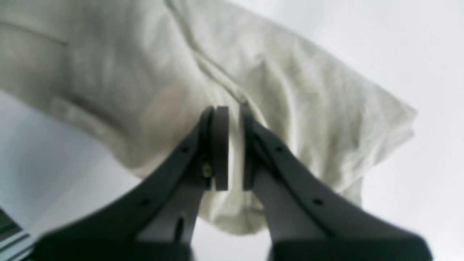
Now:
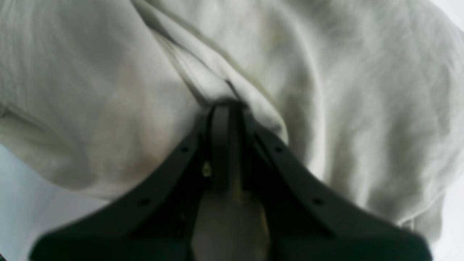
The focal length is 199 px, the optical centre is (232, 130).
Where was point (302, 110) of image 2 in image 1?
[277, 120]
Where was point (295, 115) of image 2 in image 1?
[272, 122]
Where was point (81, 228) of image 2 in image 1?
on the gripper
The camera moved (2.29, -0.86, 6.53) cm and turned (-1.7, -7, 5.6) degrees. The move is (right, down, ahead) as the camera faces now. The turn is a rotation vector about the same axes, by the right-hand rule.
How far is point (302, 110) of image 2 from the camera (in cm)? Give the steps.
Same point in image 1: (277, 120)
Lens distortion: small
Without the rotation = (277, 120) rotated by (1.7, 7, -5.6) degrees = (302, 108)
Shift in y = 108 - 110 = -2 px, too small to triangulate
Estimated depth ≈ 10.3 cm
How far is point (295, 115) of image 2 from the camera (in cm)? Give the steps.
Same point in image 1: (272, 122)
Lens distortion: small
Without the rotation = (272, 122) rotated by (1.7, 7, -5.6) degrees = (297, 111)
Shift in y = 111 - 115 = -4 px, too small to triangulate
Estimated depth ≈ 10.4 cm
